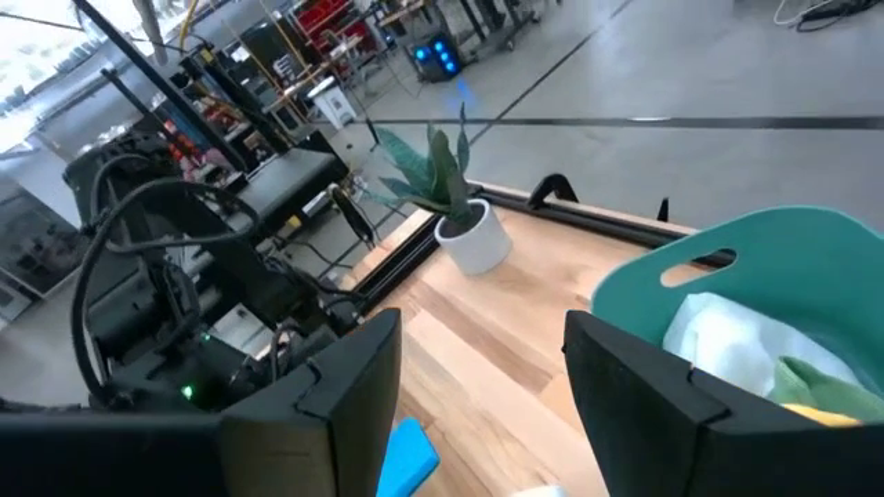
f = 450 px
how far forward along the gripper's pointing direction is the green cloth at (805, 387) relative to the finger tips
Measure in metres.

around 0.133 metres

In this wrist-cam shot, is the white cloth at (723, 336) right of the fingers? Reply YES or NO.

YES

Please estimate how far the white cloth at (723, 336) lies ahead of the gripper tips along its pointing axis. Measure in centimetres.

around 19.4 centimetres

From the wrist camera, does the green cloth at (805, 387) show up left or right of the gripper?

right

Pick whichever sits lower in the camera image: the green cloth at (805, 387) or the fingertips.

the green cloth at (805, 387)

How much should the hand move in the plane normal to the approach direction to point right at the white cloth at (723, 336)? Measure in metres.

0.198 metres to the right, then 0.120 metres down

